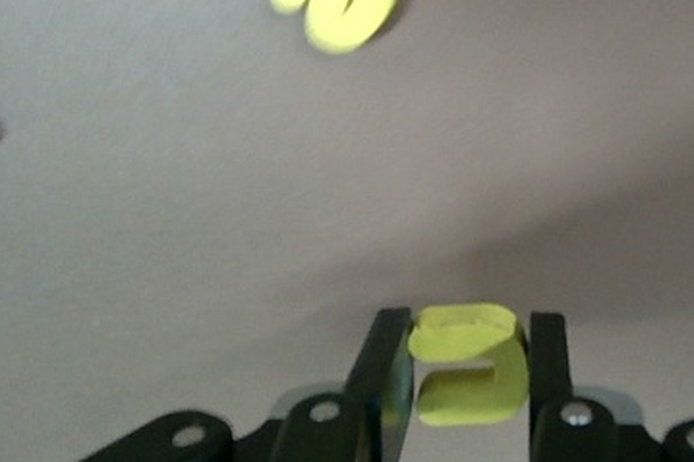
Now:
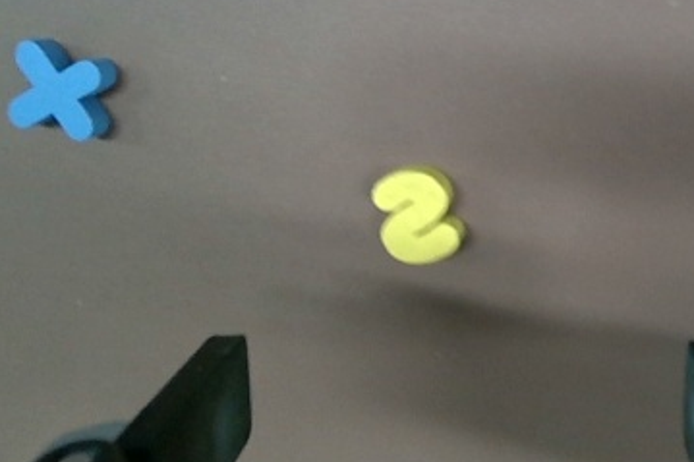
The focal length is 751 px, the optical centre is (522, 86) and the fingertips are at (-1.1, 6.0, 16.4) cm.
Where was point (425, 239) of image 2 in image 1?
[356, 8]
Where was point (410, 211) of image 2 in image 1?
out of view
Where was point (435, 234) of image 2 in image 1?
out of view
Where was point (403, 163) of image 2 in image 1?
out of view
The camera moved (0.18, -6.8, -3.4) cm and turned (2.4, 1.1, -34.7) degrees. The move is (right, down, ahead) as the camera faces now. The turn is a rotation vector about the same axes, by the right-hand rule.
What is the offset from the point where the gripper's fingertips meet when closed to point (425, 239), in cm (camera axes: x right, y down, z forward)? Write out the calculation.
In image 1: (356, 8)
Lens distortion: small
Without the rotation = (356, 8) rotated by (-2.4, -1.1, 34.7) degrees = (407, -47)
Disparity in y = -47 - 239 = -286 px
Pixels from centre = -47 - 86 = -133 px
Depth = (focal length * move down - pixels from centre * move ahead) / disparity = (751 * (-6.8) - (-133) * (-3.4)) / (-286) = (-5106.8 - 452.2) / (-286) = -5559 / (-286) = 19.4 cm
Right of the camera = (x - centre x) * depth / focal length = (425 - 522) * 19.4 / 751 = -2.5 cm
Down from the camera = (y - centre y) * depth / focal length = (239 - 86) * 19.4 / 751 = 4.0 cm
Offset = (right, down, depth) - fingertips = (-2.5, 4.0, 19.4) - (-1.1, 6.0, 16.4) = (-1.4, -2.0, 3.0) cm
Is that point where the fingertips would close? no
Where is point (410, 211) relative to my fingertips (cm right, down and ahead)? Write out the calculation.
In image 1: out of view, so can't triangulate
Depth: about 19.3 cm
Right of the camera = (x - centre x) * depth / focal length = (410 - 522) * 19.3 / 751 = -2.9 cm
Down from the camera = (y - centre y) * depth / focal length = (211 - 86) * 19.3 / 751 = 3.2 cm
Offset = (right, down, depth) - fingertips = (-2.9, 3.2, 19.3) - (-1.1, 6.0, 16.4) = (-1.8, -2.8, 2.9) cm
Is that point where the fingertips would close? no
